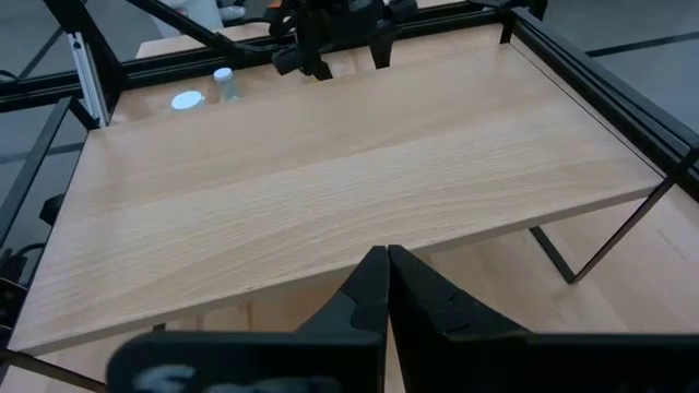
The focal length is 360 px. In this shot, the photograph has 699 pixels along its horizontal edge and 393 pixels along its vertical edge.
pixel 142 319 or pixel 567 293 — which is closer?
pixel 142 319

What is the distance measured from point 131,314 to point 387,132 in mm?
203

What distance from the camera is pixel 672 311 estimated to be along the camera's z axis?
0.307m

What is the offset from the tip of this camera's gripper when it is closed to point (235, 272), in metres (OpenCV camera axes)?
(-0.077, 0.025, 0.095)

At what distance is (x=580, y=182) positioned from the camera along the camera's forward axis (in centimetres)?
22.3

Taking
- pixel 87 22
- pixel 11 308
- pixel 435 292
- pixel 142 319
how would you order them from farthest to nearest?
pixel 87 22 → pixel 11 308 → pixel 142 319 → pixel 435 292

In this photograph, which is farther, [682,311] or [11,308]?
[11,308]

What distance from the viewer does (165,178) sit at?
260mm

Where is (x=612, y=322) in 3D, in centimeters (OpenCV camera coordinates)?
(23.0, 11.0, 30.7)

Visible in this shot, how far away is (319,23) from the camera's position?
1.245 feet

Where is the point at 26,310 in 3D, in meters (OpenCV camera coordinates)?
(-0.185, 0.065, 0.200)

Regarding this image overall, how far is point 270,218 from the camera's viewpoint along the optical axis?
227mm

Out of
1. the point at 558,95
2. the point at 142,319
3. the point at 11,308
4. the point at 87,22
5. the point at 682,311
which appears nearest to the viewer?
the point at 142,319

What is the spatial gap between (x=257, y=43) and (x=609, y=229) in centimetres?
62.0

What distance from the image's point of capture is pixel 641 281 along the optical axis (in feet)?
1.072

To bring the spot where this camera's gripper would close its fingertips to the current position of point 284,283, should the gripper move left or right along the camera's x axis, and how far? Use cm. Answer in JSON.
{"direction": "left", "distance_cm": 4.7}

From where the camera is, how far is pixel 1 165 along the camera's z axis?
1.302m

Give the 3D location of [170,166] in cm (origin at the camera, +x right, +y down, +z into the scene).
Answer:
(-13.6, -2.4, 26.7)

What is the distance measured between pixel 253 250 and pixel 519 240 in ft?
0.920

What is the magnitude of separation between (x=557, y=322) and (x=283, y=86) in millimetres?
501

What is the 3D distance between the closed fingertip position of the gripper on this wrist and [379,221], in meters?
0.109

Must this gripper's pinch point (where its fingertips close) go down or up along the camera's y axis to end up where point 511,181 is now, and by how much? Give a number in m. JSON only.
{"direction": "up", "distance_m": 0.029}

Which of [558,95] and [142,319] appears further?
[558,95]

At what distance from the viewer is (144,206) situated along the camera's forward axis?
0.799 feet

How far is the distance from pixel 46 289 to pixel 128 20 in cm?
312.0

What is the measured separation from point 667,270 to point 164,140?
47.0cm

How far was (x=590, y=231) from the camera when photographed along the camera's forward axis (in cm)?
36.3
